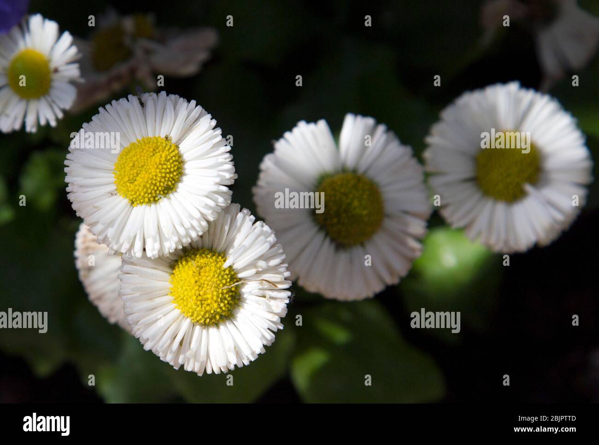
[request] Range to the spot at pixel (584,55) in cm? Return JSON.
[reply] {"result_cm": 16.9}
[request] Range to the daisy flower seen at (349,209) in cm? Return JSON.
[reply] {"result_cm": 12.6}
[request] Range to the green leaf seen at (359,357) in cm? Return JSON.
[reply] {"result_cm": 15.3}
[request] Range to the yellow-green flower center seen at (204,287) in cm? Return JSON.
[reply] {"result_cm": 10.8}
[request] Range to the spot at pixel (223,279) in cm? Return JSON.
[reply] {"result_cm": 10.9}
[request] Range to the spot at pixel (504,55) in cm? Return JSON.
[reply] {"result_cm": 17.9}
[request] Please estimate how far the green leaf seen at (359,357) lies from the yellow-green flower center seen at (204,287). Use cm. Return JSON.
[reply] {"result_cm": 5.4}
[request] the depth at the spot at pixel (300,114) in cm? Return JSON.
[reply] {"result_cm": 16.1}
